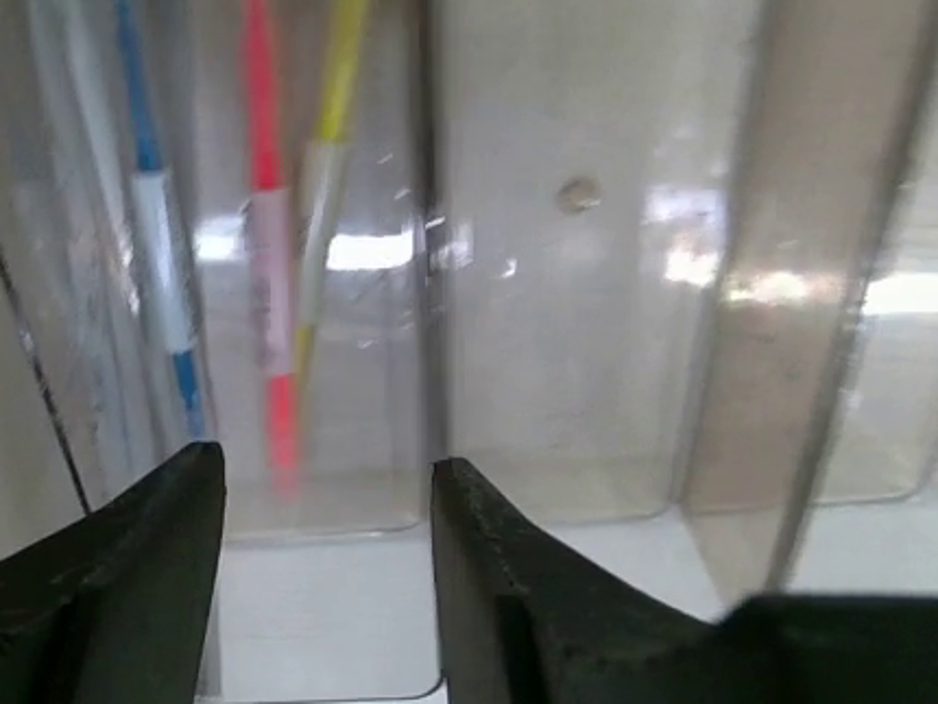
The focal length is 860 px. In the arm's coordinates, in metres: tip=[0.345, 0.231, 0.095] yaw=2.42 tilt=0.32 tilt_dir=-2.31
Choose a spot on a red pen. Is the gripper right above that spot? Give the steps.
Red pen: pixel (273, 238)
Going straight down, the gripper lands at: (334, 264)
Offset right in the image ~ -0.014 m
Offset up in the image ~ 0.007 m
Image right, in the arm's axes = (cos(yaw), sin(yaw)) = (cos(2.42), sin(2.42)) = (-0.751, 0.661)
Image up, in the arm's axes = (-sin(yaw), cos(yaw)) = (-0.661, -0.751)
Move = offset right * image right + offset up * image up = -0.014 * (-0.751, 0.661) + 0.007 * (-0.661, -0.751) = (0.006, -0.015) m
Goal = tip + move = (0.345, 0.231) + (0.006, -0.015) = (0.351, 0.216) m
Distance to move = sqrt(0.006**2 + (-0.015)**2) = 0.016 m
Lined up (within 0.02 m)? 0.016 < 0.02, so yes
